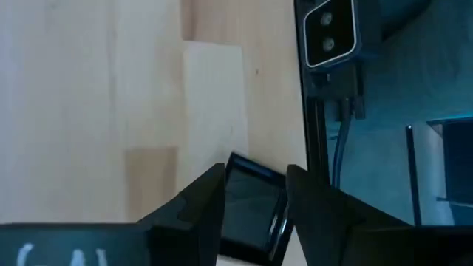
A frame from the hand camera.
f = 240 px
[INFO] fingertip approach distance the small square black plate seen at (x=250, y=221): 1.5 inches
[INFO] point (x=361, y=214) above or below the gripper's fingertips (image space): below
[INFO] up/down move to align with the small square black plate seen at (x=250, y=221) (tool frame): down 2.2 inches
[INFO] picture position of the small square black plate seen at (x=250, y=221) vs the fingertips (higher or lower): lower
